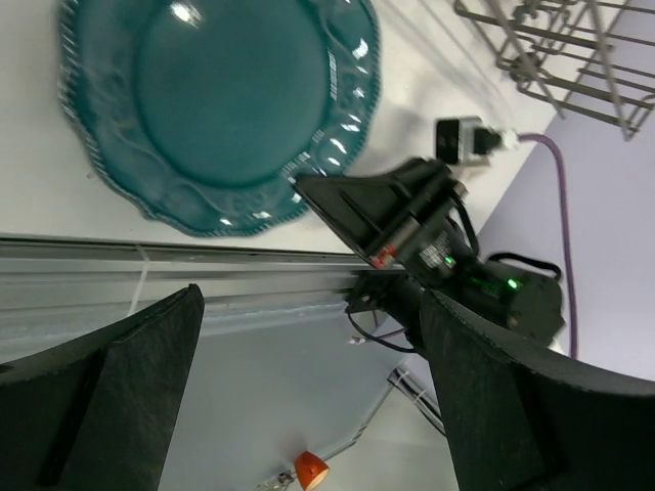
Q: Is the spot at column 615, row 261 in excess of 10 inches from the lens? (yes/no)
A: yes
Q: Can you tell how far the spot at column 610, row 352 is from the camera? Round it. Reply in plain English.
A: Judging by eye, the spot at column 610, row 352 is 27 inches from the camera.
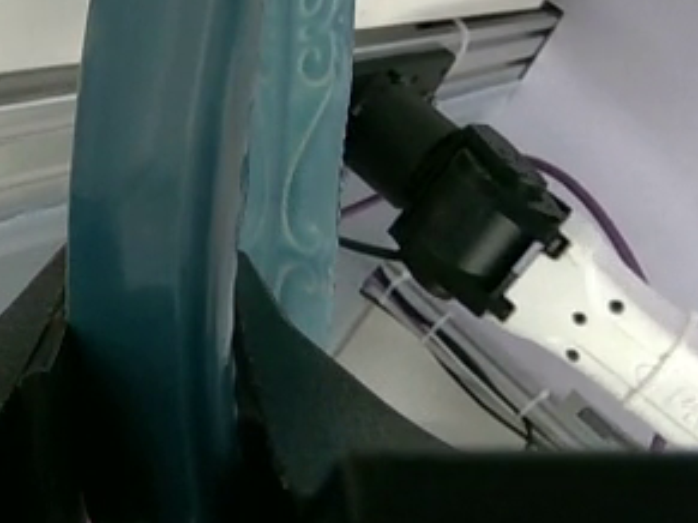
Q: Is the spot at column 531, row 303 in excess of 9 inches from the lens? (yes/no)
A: yes
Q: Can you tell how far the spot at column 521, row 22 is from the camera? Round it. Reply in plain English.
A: Judging by eye, the spot at column 521, row 22 is 29 inches from the camera.
